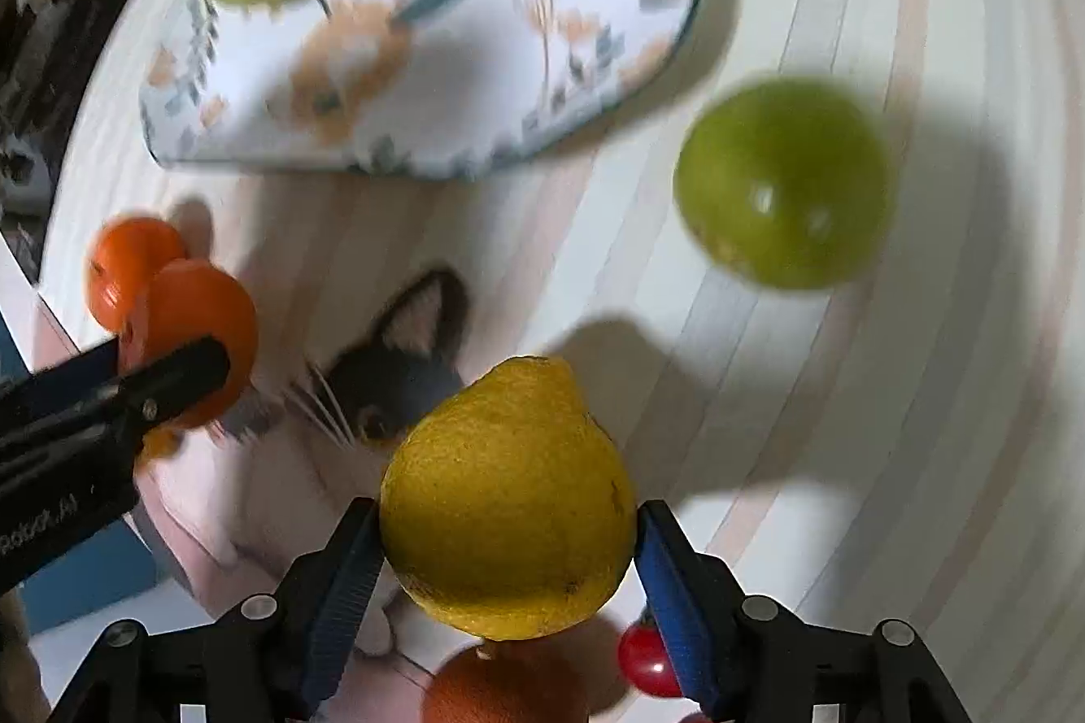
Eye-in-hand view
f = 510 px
**Question:** If you scatter-plot the objects' pixel coordinates on matplotlib's default y-up axes without inverting them, which of the lemon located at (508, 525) or the brown fruit located at (503, 713) is plotted higher?
**Answer:** the brown fruit

**Question:** If the picture were gradually cropped from its right side, which of the lemon or the green fruit located at (784, 185) would survive longer?
**Answer:** the lemon

**Question:** Which way, left or right, is the correct direction to pan the camera to centre the green fruit located at (784, 185)?
**Answer:** right

